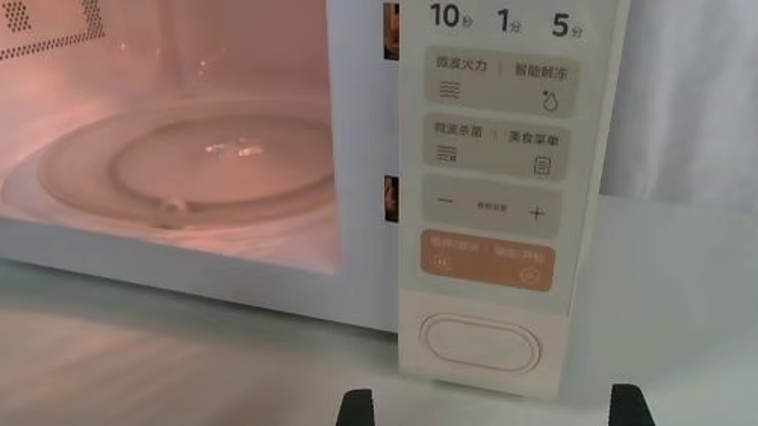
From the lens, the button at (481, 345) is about 11.1 inches away.
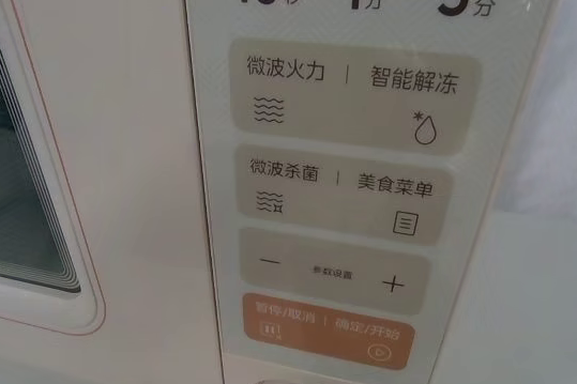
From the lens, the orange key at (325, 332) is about 5.7 inches away.
